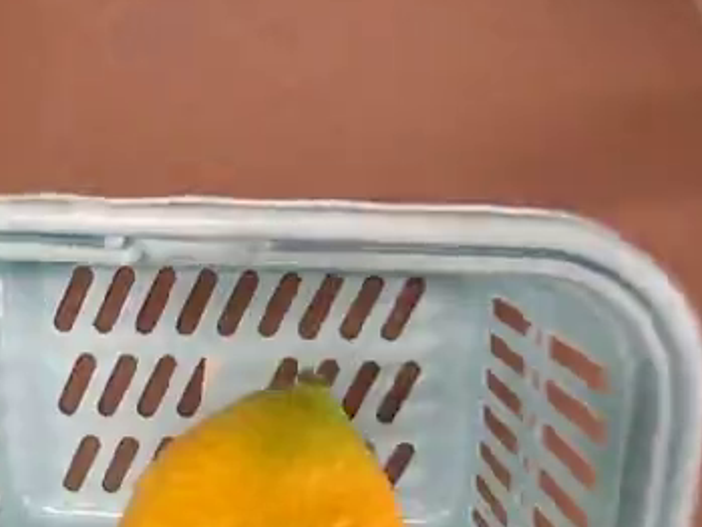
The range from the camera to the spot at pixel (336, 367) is 42 cm.
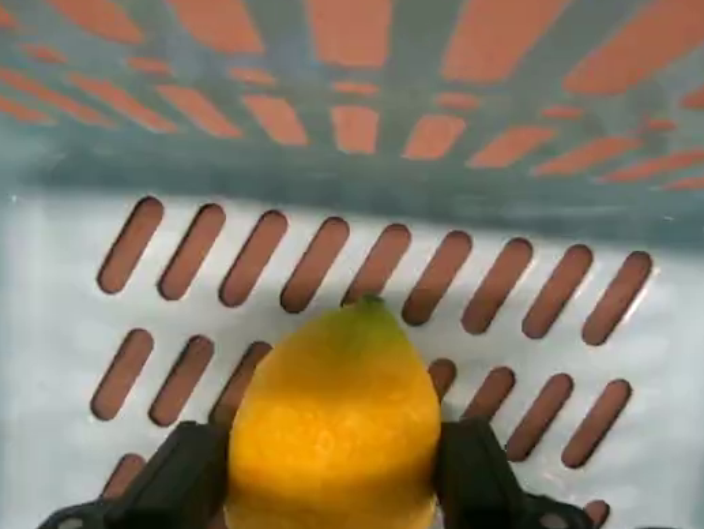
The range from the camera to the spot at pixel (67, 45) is 10 cm.
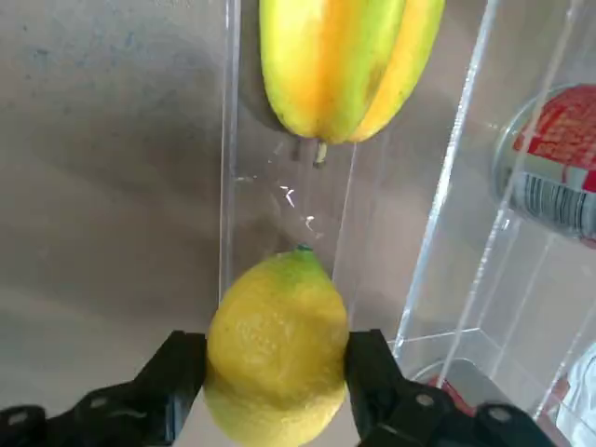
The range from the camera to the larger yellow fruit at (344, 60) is 12 cm.
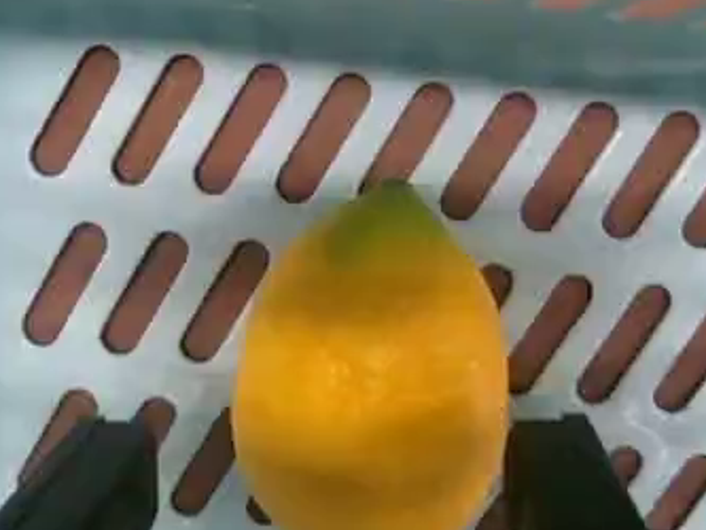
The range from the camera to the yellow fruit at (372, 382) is 17 cm.
